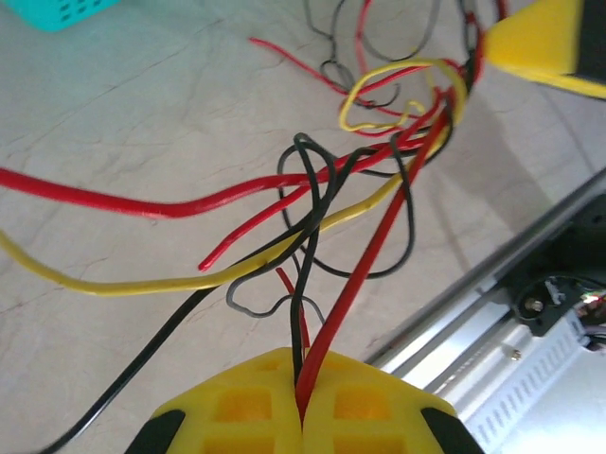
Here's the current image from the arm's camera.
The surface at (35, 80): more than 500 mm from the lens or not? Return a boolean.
False
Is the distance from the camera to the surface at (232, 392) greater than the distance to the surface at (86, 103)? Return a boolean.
False
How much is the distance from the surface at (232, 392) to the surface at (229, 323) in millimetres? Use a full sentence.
The actual distance between the surface at (232, 392) and the surface at (229, 323) is close to 193 mm.
